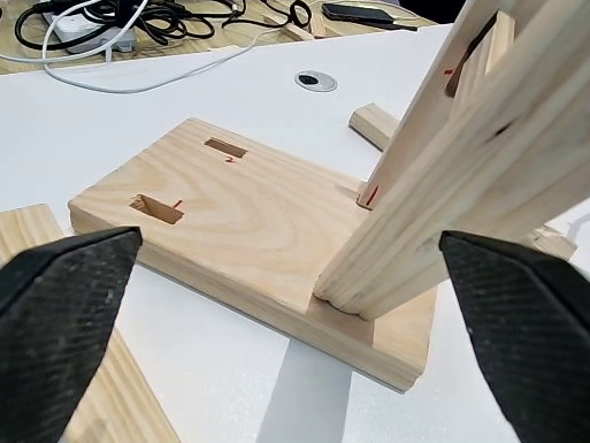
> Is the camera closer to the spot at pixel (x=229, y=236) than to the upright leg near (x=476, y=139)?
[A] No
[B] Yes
A
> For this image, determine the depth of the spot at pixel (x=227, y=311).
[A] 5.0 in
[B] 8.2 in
B
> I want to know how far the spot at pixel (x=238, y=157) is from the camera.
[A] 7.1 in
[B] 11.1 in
B
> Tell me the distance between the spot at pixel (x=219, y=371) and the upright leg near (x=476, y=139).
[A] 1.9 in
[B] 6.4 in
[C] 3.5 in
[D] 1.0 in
B
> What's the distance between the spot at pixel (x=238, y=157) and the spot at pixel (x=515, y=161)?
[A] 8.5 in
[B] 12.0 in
A
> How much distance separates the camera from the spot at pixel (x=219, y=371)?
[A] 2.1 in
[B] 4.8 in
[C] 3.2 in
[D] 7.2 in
D
